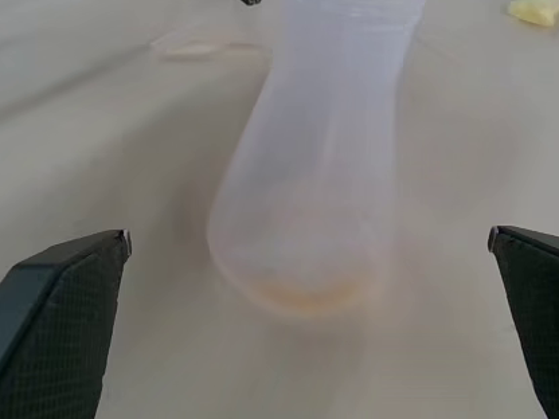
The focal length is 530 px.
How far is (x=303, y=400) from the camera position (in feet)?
0.685

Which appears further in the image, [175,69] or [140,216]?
[175,69]

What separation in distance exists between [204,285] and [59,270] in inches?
6.82

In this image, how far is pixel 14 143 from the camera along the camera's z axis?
30.5 centimetres

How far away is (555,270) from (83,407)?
73 millimetres

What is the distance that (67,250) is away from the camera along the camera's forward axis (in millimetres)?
83

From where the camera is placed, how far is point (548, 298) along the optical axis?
81 mm

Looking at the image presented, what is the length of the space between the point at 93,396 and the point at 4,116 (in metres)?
0.291

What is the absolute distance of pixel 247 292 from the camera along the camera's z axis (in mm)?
245

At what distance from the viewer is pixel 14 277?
73 mm

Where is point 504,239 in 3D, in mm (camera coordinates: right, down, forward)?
(42, 6, 99)

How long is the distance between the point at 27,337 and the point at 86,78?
33.0cm

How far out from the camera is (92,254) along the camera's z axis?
0.275ft

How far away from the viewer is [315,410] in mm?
206

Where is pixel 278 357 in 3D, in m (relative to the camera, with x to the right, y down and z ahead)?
(0.000, 0.062, 0.222)

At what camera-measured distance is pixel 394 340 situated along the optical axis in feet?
0.768

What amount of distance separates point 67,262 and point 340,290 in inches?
7.39

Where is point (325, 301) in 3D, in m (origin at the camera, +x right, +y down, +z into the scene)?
(0.022, 0.043, 0.247)
